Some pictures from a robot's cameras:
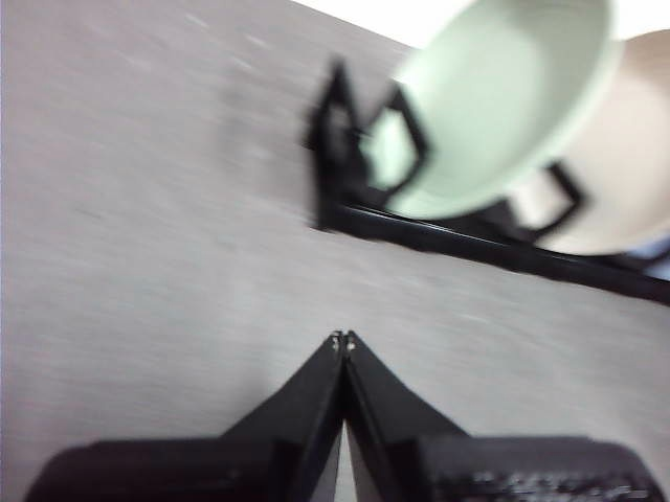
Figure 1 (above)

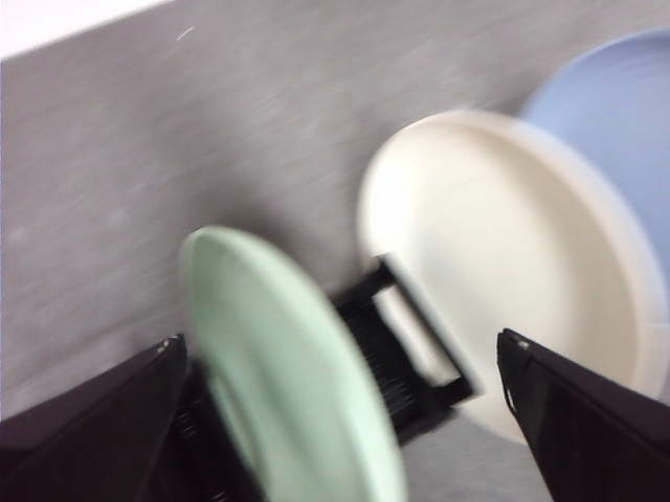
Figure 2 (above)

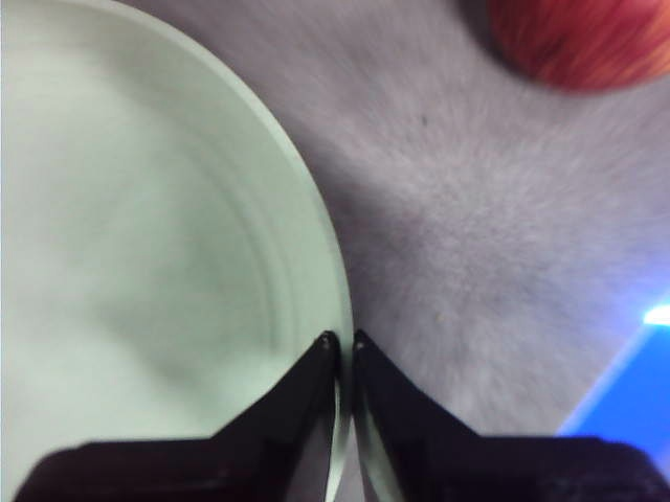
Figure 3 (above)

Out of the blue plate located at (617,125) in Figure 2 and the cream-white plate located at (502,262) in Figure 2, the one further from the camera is the blue plate.
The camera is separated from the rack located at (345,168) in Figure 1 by 30 cm.
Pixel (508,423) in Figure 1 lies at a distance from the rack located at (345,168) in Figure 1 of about 18 cm.
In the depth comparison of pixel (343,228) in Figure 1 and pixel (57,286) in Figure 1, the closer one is pixel (57,286) in Figure 1.
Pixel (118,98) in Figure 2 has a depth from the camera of 47 cm.
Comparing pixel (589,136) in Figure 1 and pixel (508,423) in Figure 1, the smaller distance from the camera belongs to pixel (508,423) in Figure 1.
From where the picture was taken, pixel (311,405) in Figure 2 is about 22 cm away.
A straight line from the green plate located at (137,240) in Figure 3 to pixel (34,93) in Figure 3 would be 6 cm long.
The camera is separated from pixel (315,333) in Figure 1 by 26 cm.
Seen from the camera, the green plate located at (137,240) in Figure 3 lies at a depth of 16 cm.
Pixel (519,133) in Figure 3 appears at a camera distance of 16 cm.
